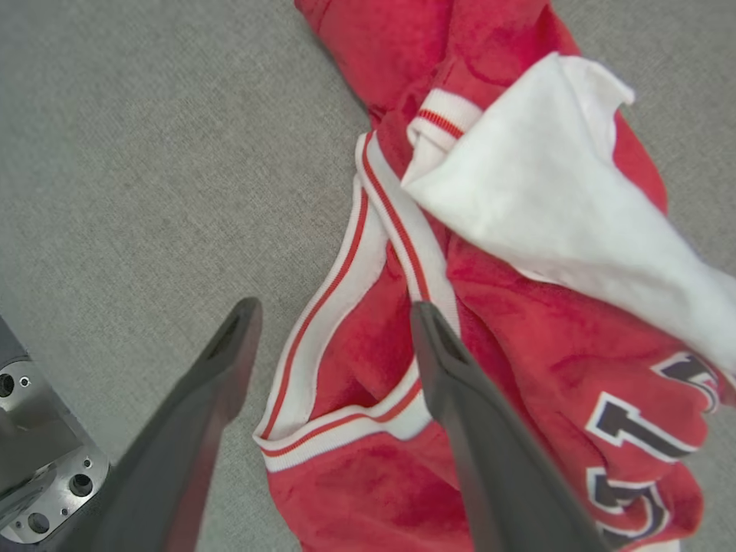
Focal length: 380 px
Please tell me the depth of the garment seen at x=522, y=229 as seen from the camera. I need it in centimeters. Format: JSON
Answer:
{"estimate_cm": 12.0}
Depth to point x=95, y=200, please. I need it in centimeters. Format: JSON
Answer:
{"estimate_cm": 18.0}
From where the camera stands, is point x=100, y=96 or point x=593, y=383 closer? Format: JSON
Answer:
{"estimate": "point x=593, y=383"}
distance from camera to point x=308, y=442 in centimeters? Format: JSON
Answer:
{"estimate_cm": 17.3}
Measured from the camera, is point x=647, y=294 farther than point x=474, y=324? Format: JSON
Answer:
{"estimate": false}
